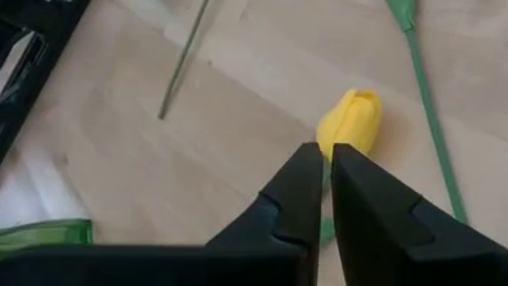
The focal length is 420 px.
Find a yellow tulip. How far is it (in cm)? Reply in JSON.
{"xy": [348, 124], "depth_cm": 23.3}
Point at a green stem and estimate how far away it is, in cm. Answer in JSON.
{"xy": [440, 146], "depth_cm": 23.1}
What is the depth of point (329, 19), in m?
0.31
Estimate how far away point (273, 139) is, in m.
0.30
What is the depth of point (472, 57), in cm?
23.8
